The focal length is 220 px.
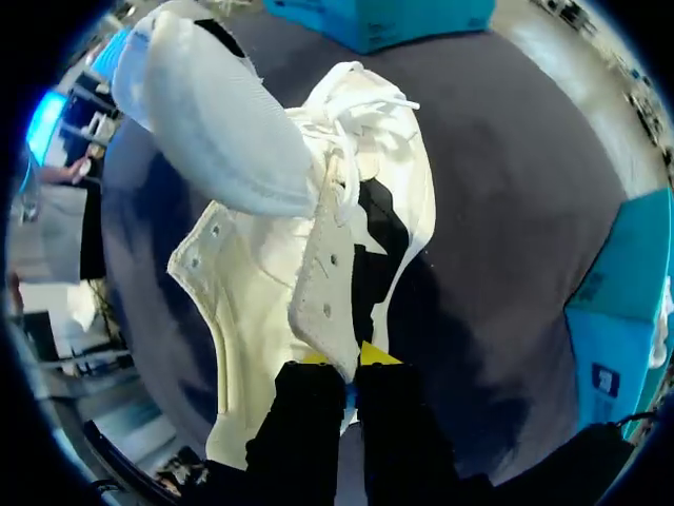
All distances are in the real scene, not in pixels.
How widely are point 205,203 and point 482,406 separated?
0.398 m

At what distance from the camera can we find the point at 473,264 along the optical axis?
0.605 feet

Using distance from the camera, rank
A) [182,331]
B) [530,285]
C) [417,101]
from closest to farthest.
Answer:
[530,285]
[417,101]
[182,331]

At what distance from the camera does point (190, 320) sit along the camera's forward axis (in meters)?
0.219

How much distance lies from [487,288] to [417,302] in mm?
71

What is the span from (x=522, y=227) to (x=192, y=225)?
378mm

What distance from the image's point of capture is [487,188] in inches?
7.27

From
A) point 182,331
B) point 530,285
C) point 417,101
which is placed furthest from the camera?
point 182,331

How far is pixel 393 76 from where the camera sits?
0.654 feet

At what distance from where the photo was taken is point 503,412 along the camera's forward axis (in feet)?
0.556

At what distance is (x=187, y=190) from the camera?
22.6cm

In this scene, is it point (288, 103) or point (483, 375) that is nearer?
point (483, 375)

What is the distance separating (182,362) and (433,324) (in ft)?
1.072

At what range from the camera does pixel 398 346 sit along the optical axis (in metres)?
0.190

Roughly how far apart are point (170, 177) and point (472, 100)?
0.428 metres

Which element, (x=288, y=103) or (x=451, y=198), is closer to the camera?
(x=451, y=198)

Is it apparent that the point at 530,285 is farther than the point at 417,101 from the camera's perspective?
No

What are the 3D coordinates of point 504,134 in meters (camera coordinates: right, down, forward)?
(0.179, -0.145, 0.182)

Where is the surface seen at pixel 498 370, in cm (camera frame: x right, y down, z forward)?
(15.5, 11.8, 17.5)

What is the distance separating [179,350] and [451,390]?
345mm

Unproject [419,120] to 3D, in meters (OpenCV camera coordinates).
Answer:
(0.072, -0.147, 0.195)

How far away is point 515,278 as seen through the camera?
17.8 cm

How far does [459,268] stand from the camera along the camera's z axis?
0.186m
